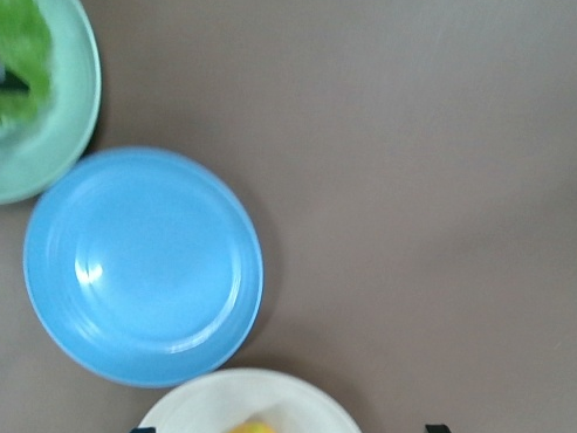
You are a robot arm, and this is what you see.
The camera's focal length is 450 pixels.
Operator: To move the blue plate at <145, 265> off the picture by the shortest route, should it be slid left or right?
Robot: left
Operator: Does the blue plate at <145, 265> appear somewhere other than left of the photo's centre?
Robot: no
